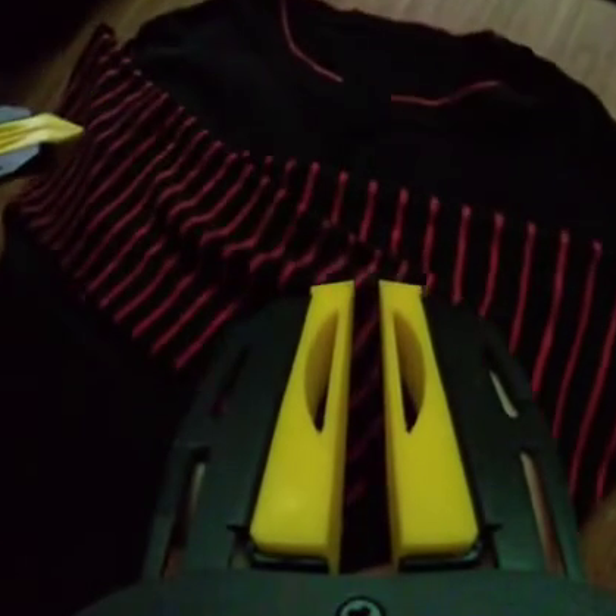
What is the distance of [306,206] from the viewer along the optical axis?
0.241 metres

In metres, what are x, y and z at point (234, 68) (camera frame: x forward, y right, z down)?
(0.282, -0.061, -0.182)

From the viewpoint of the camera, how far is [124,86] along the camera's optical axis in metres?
0.309

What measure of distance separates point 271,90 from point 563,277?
230 millimetres

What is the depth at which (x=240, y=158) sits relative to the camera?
0.865ft

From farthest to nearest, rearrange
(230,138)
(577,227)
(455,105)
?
1. (230,138)
2. (455,105)
3. (577,227)

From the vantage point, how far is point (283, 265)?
238mm

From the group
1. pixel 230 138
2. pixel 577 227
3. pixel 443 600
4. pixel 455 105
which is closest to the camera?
pixel 443 600

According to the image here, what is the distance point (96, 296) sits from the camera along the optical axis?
281 millimetres

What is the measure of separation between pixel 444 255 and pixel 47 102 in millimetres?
438

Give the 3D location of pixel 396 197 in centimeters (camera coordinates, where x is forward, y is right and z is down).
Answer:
(23.0, 5.1, -6.5)

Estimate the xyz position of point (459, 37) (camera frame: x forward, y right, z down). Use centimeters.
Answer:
(23.7, 10.0, -19.1)

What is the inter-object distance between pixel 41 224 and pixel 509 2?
1.363 feet

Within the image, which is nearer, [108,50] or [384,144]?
[384,144]

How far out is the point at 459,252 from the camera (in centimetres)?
21.4

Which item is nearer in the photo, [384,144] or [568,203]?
[568,203]

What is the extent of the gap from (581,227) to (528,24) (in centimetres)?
16.8

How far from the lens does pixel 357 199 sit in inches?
9.27

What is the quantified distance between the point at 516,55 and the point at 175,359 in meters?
0.292

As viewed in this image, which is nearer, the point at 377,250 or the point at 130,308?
the point at 377,250

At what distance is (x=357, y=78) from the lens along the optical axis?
253 millimetres

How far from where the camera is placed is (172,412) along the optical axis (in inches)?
9.89

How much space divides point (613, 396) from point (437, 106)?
202 mm
